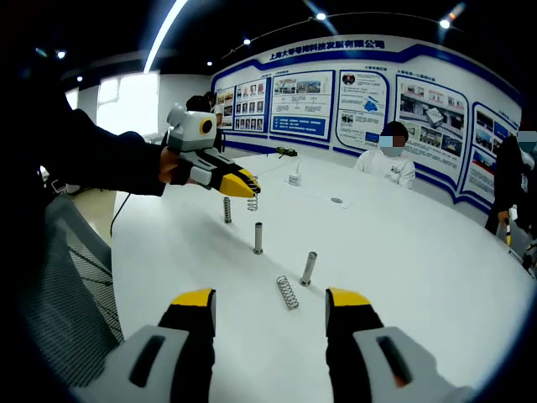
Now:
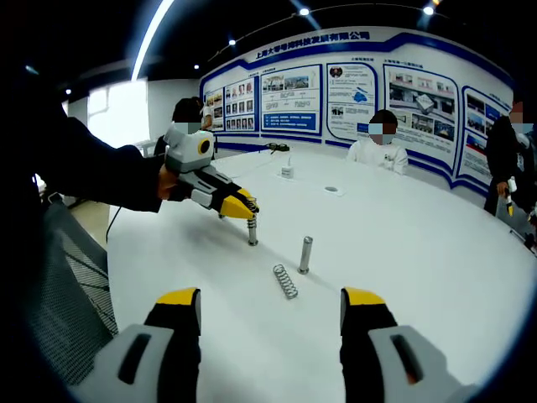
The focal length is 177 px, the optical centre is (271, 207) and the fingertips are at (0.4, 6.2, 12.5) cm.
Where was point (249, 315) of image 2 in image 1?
[252, 323]
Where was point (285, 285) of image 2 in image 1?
[287, 296]
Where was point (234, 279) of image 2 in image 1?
[238, 286]
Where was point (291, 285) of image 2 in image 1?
[293, 297]
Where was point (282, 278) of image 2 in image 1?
[284, 289]
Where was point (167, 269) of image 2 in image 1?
[171, 271]
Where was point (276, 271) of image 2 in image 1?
[279, 282]
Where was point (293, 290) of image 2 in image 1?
[295, 301]
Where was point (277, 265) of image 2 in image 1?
[280, 276]
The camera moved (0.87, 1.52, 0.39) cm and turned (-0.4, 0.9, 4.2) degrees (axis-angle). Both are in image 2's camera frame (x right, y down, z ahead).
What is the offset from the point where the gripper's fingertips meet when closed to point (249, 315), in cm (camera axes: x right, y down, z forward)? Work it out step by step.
Match in image 1: (252, 323)
Lens distortion: too large to triangulate
Depth by eye ~ 17.4 cm
Right of the camera ~ -2.5 cm
Down from the camera ~ 12.3 cm
From the fingertips = (right, down, depth) - fingertips = (-2.5, 12.3, 17.4) - (0.4, 6.2, 12.5) = (-2.9, 6.1, 4.9) cm
Between the fingers? no
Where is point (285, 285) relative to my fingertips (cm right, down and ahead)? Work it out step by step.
Match in image 1: (287, 296)
Lens distortion: small
With the camera's turn undone = (287, 296) rotated by (0.4, -0.9, -4.2) degrees = (291, 293)
Shift in y = 293 - 285 = 8 px, too small to triangulate
Depth by eye ~ 20.5 cm
Right of the camera ~ 1.8 cm
Down from the camera ~ 9.8 cm
From the fingertips = (right, down, depth) - fingertips = (1.8, 9.8, 20.5) - (0.4, 6.2, 12.5) = (1.4, 3.6, 8.0) cm
Between the fingers? no
